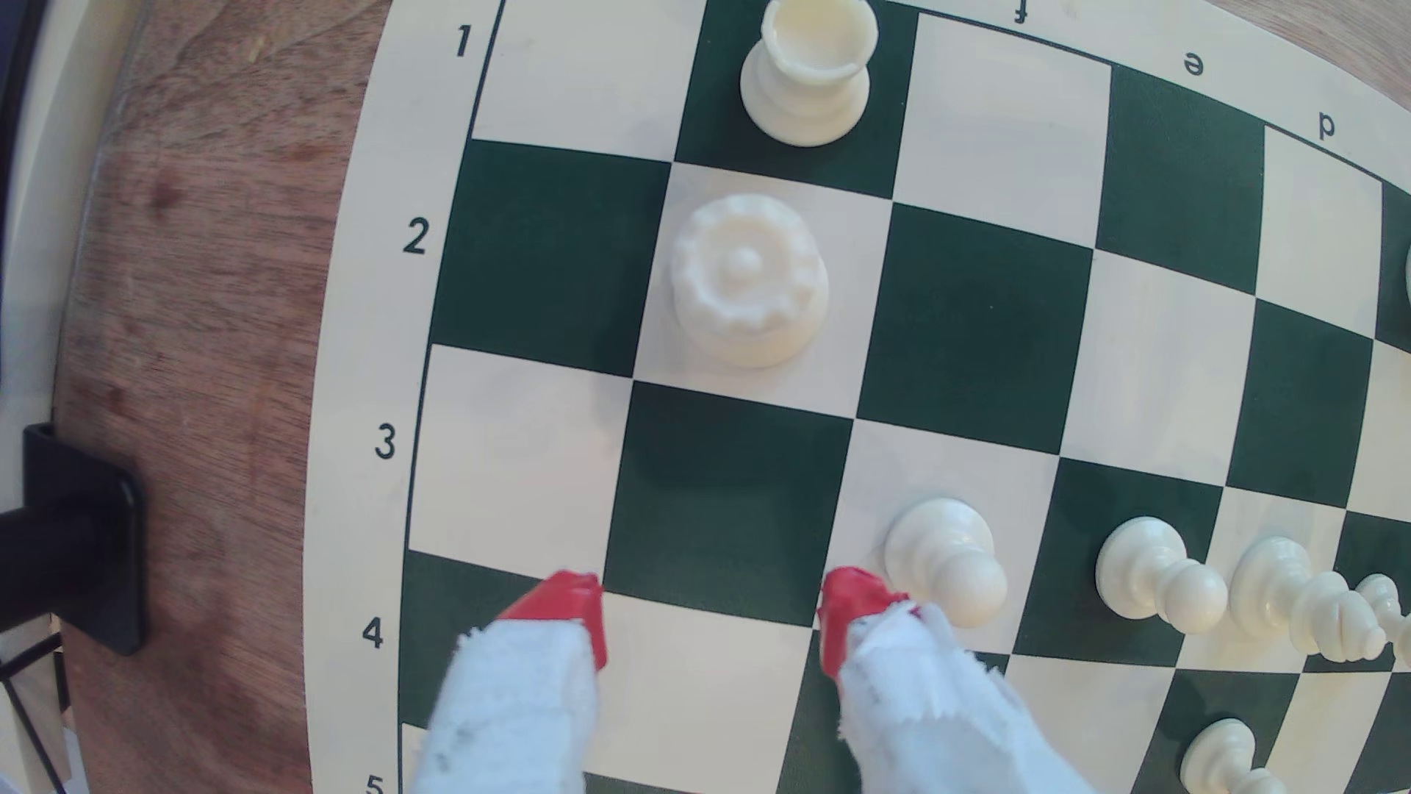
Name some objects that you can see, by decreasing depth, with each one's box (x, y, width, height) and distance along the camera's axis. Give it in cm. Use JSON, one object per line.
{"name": "green and white chessboard", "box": [305, 0, 1106, 794], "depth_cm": 14.7}
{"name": "black plastic bracket", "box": [0, 424, 147, 231], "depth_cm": 14.3}
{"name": "white chess pawn", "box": [1096, 517, 131, 117], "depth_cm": 14.2}
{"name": "white chess pawn", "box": [1230, 537, 157, 125], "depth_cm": 14.2}
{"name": "white chess pawn", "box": [883, 498, 124, 130], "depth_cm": 14.0}
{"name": "white chess pawn", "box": [671, 194, 158, 173], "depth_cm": 13.8}
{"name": "white chess pawn", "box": [740, 0, 137, 146], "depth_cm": 12.1}

